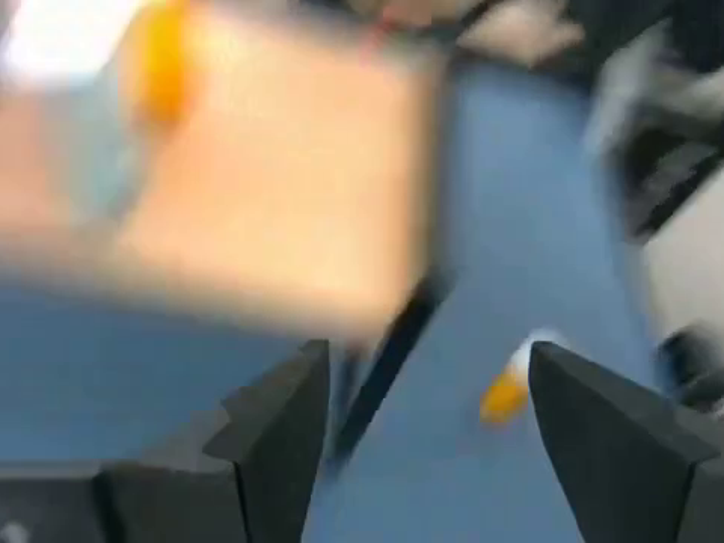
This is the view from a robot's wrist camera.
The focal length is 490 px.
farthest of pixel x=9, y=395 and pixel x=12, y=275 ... pixel x=12, y=275
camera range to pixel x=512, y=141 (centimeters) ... 55.8
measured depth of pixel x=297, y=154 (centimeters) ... 22.1
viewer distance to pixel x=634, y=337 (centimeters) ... 40.2
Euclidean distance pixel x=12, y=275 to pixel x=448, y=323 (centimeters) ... 29.2
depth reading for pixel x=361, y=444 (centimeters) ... 29.4
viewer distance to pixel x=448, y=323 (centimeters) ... 36.7
